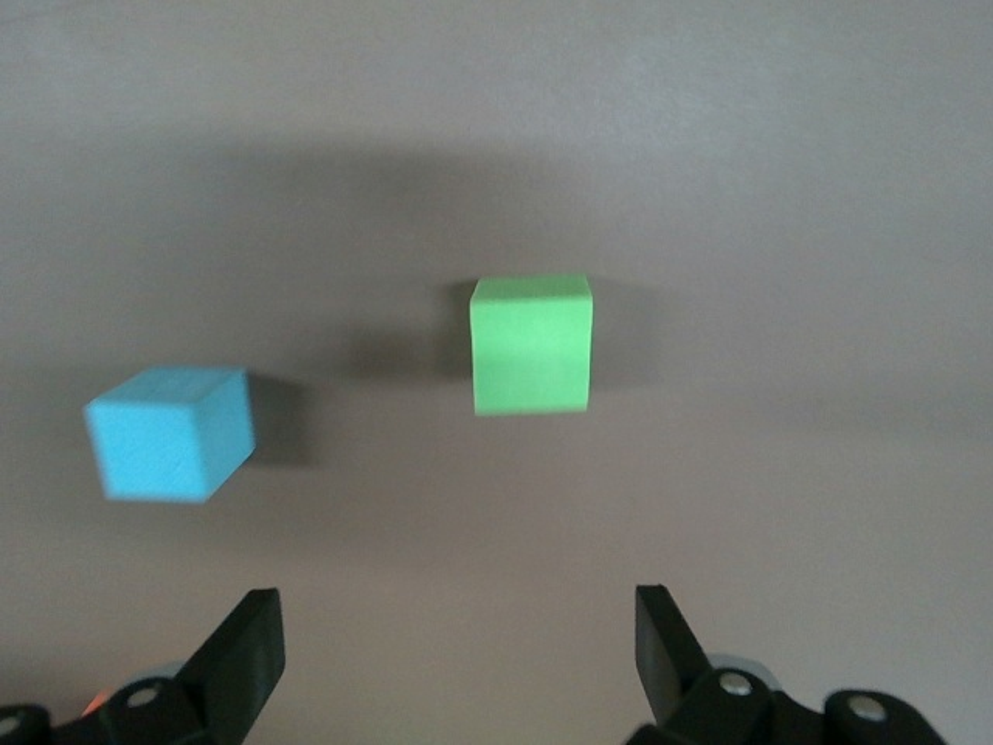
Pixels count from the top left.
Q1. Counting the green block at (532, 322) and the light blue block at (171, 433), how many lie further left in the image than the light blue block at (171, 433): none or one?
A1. none

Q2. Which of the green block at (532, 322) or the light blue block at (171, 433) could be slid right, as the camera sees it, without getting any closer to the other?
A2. the green block

